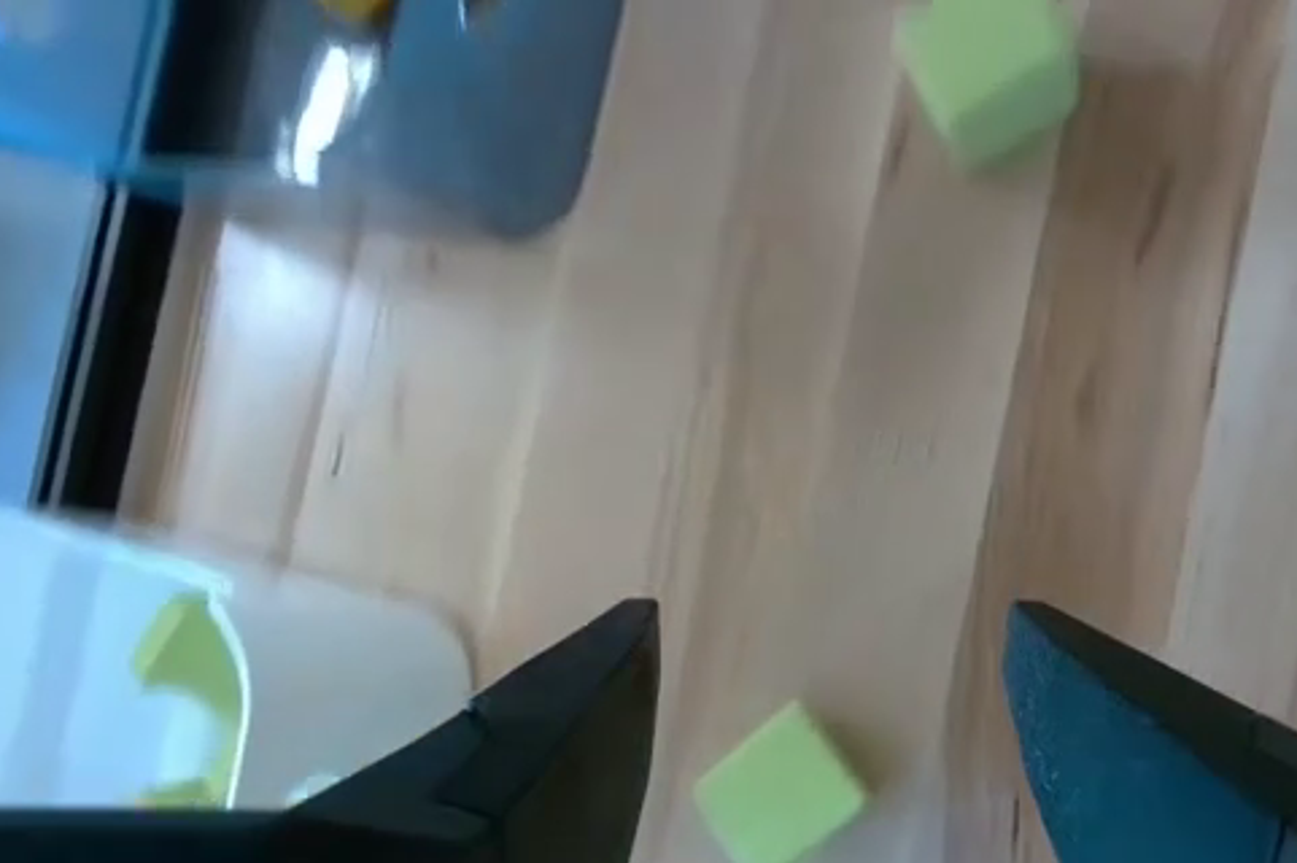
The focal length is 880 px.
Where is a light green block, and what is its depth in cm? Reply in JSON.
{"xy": [780, 796], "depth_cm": 20.6}
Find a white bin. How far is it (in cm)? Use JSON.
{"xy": [39, 726], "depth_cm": 32.0}
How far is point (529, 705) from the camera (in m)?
0.075
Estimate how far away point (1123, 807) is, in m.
0.081
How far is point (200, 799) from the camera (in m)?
0.260
